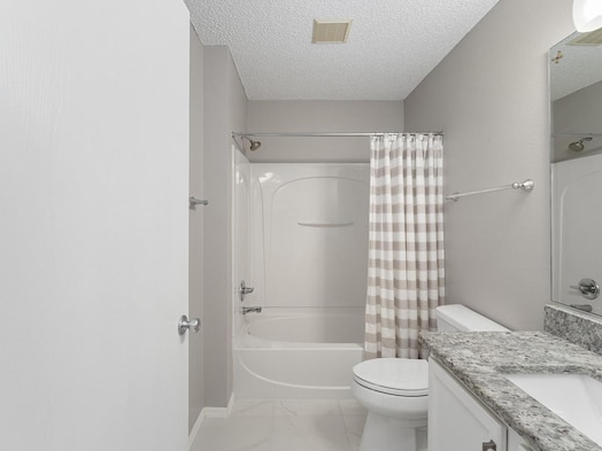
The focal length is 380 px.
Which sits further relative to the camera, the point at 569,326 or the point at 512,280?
the point at 512,280

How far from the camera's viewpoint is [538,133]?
1610 millimetres

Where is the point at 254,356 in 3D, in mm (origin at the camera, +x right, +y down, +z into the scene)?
(-325, 908, 2613)

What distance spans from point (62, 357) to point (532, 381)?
116 centimetres

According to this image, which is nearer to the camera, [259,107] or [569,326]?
[569,326]

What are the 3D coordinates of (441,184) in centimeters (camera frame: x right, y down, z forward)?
(95, -28, 254)

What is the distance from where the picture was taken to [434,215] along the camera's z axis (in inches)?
99.4

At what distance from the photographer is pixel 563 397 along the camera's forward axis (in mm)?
1055

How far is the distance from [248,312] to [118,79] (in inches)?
103

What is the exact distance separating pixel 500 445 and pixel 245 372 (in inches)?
78.7

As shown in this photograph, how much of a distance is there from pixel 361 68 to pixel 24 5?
2490mm

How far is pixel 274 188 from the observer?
3438 millimetres

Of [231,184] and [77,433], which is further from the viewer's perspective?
[231,184]

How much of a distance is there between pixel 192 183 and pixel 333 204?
1615 mm

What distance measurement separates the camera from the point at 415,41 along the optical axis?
2.32 m

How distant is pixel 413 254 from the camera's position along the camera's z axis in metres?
2.48

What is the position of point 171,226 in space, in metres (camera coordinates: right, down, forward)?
(-0.36, 0.00, 1.05)

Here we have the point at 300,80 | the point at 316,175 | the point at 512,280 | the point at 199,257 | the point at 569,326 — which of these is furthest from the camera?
the point at 316,175

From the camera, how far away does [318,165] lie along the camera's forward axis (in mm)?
3455

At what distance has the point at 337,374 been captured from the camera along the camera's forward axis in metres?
2.62

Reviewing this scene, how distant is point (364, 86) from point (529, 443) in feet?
9.11

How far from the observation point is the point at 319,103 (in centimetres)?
339

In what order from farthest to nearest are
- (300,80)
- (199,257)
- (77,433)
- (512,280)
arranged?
1. (300,80)
2. (199,257)
3. (512,280)
4. (77,433)
